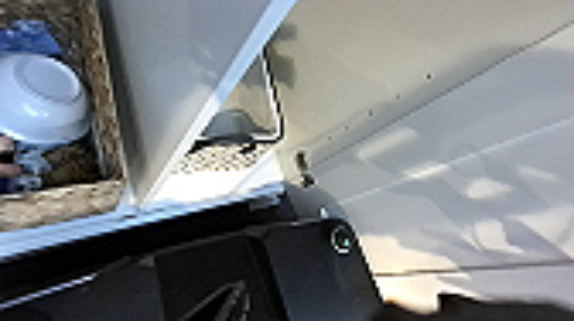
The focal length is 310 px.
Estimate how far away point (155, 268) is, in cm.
46.8
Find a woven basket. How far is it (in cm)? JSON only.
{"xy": [104, 121], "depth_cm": 52.3}
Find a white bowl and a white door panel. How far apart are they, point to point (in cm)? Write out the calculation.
White bowl: at (39, 97), depth ≈ 50.8 cm
White door panel: at (428, 128), depth ≈ 52.5 cm
Offset across the image ≈ 65.9 cm
Depth offset = 52.5 - 50.8 = 1.7 cm
Straight-line distance = sqrt(offset across the image^2 + depth offset^2) = sqrt(65.9^2 + 1.7^2) = 65.9 cm
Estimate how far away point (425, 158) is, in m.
0.55
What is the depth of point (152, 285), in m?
0.45
